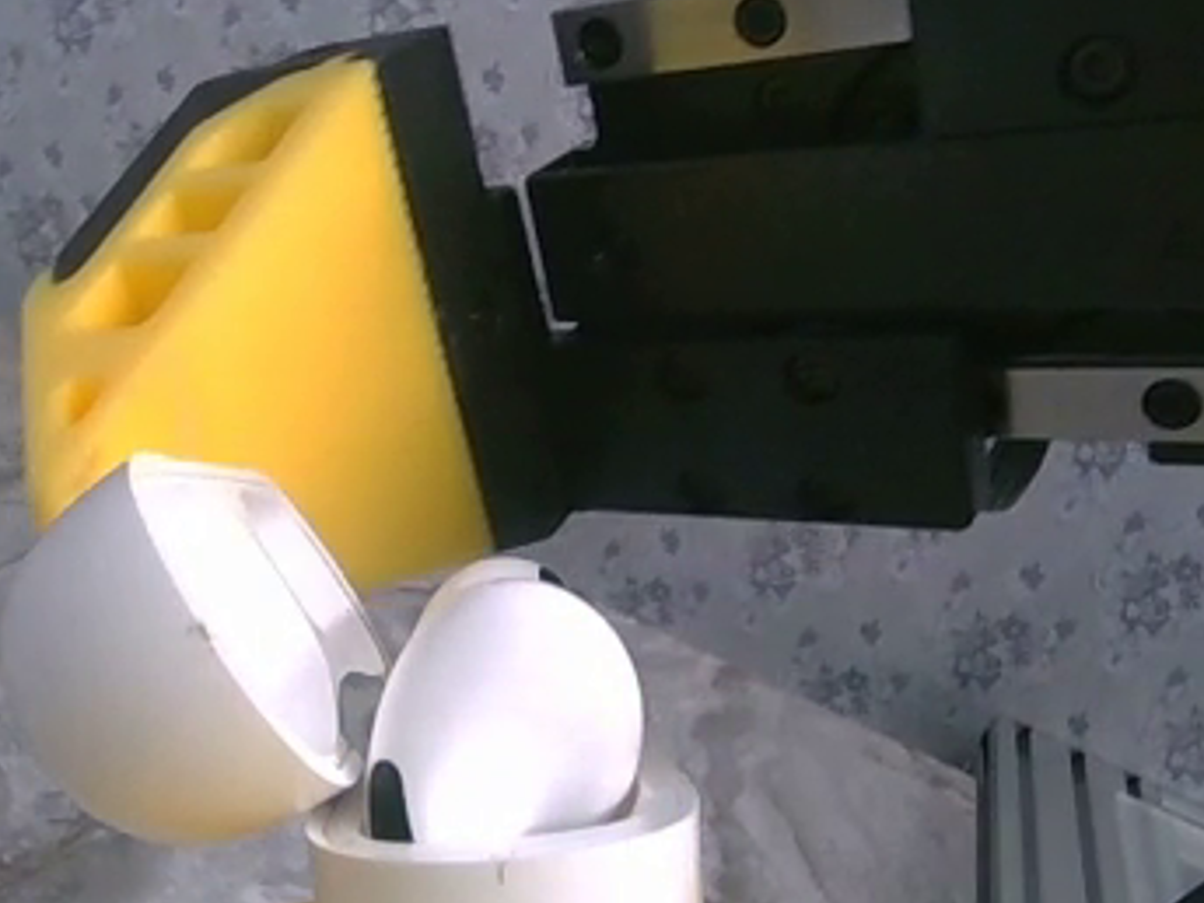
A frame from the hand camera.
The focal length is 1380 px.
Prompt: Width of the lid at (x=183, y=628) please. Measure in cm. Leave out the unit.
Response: 2.2

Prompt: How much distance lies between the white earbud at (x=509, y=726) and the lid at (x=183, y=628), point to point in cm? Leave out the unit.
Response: 2.0

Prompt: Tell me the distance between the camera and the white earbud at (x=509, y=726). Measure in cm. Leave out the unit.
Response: 7.3

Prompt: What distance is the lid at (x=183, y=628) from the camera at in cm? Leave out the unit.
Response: 7.9

